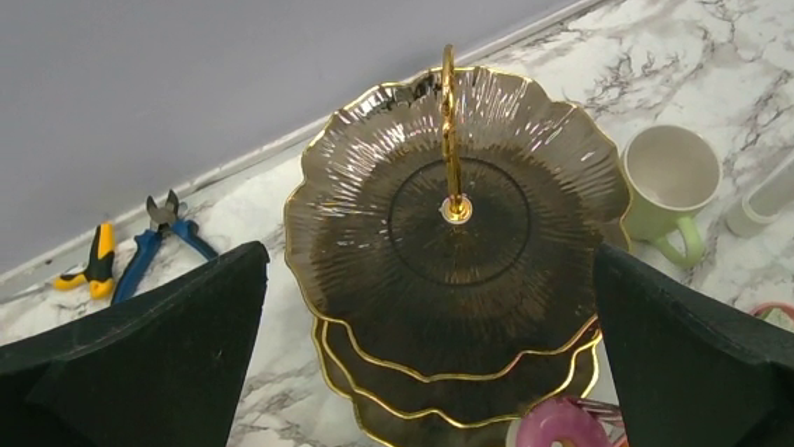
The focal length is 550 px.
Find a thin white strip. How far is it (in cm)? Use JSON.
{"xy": [60, 259], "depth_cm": 53.6}
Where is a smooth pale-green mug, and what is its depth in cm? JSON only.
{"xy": [670, 166], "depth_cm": 49.4}
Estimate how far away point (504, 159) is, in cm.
29.4
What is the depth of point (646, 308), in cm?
10.8
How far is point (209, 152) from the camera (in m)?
0.551
